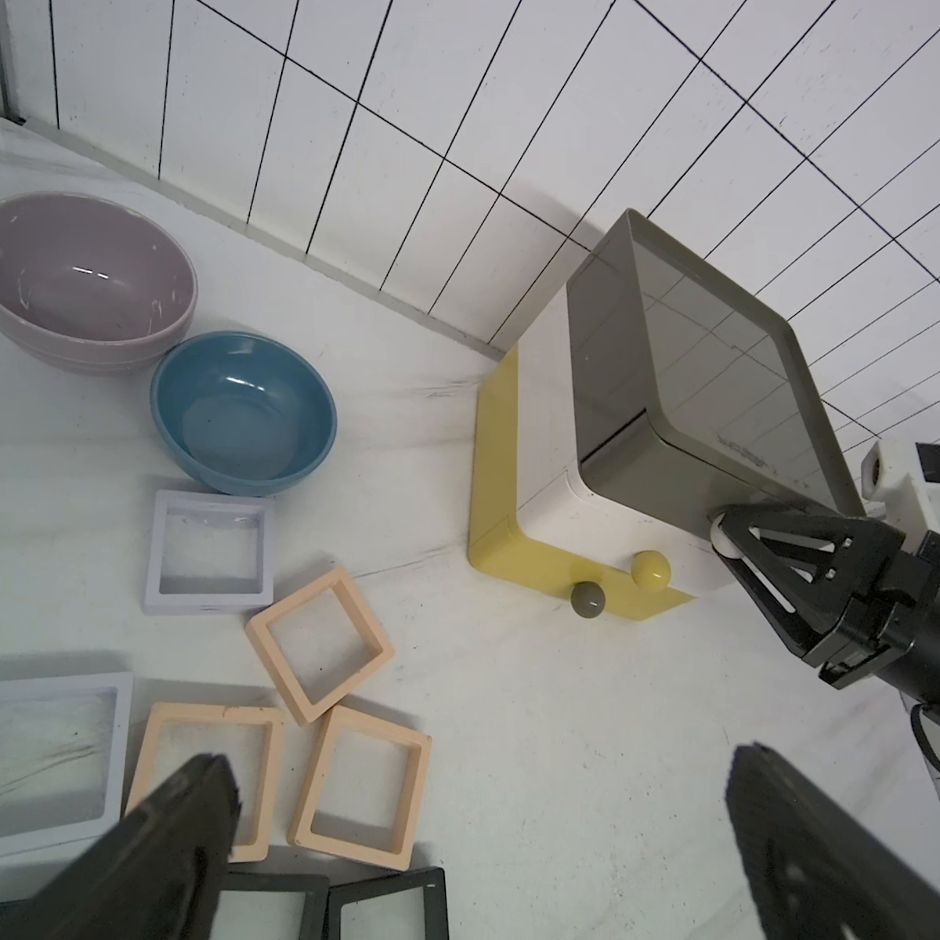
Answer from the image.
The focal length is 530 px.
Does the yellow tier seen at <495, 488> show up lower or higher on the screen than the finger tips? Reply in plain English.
In the photo, the yellow tier seen at <495, 488> appears higher than the finger tips.
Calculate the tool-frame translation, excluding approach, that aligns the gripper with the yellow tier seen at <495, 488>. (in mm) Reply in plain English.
Aligning the claw with the yellow tier seen at <495, 488> in the gripper's own frame takes 27 mm right and 121 mm down.
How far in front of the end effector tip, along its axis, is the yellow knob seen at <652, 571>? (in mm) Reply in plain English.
The axial distance from the jaws to the yellow knob seen at <652, 571> is 248 mm.
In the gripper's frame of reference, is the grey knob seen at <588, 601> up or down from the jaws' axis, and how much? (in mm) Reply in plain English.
The TCP, moving up or down in the tool frame to center on the grey knob seen at <588, 601>, needs to go 197 mm down.
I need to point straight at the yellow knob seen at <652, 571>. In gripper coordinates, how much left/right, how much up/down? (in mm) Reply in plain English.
The sideways and vertical offset from the gripper's axis to the yellow knob seen at <652, 571> is 137 mm right and 145 mm down.
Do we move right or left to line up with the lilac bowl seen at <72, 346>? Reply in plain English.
To center on the lilac bowl seen at <72, 346>, the arm must translate left.
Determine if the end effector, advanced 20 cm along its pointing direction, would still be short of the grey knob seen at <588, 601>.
Yes
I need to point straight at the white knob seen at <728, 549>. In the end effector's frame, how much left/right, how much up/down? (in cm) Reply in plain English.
Aligning the claw with the white knob seen at <728, 549> in the gripper's own frame takes 16.5 cm right and 10.1 cm down.
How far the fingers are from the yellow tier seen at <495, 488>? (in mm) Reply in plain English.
The gap from the gripper tips to the yellow tier seen at <495, 488> is around 345 mm.
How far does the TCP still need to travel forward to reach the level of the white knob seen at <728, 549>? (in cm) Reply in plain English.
The remaining forward travel before the fingers are even with the white knob seen at <728, 549> is 21.0 cm.
